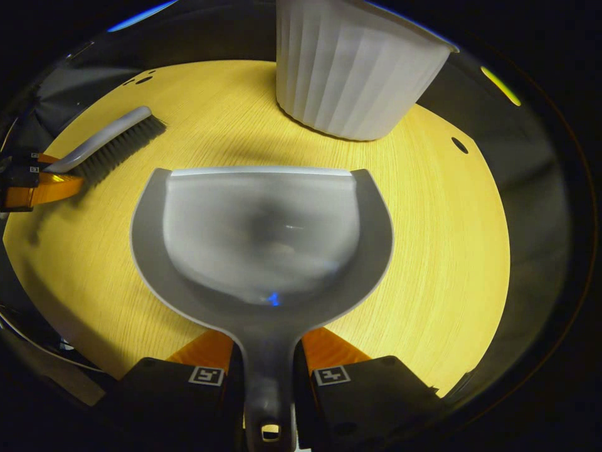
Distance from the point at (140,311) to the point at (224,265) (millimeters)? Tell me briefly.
~103 mm
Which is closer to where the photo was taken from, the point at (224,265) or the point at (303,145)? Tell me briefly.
That's the point at (224,265).
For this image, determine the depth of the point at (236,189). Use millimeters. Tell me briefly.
About 166 mm from the camera.
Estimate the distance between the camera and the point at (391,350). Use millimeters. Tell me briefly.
Its depth is about 152 mm.
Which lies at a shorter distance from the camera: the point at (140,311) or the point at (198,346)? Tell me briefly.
The point at (198,346) is the nearer one.
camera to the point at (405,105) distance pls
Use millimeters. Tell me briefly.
167 mm.
